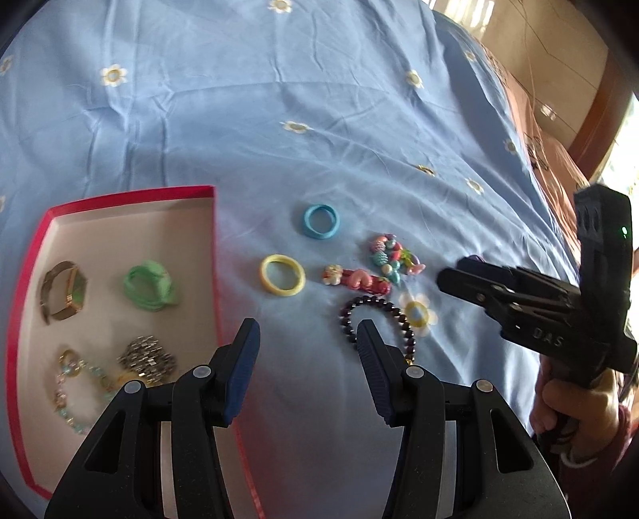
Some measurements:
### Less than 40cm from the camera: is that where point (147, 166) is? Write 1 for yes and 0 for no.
1

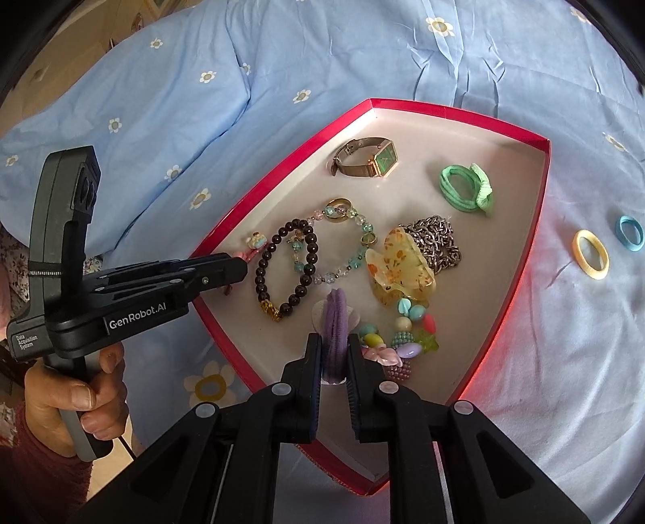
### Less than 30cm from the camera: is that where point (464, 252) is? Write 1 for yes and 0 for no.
1

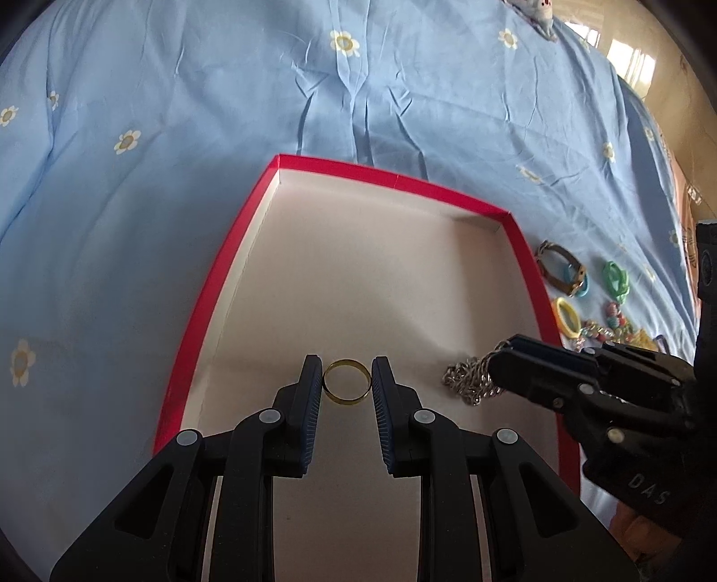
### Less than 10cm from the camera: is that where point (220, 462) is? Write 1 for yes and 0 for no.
1

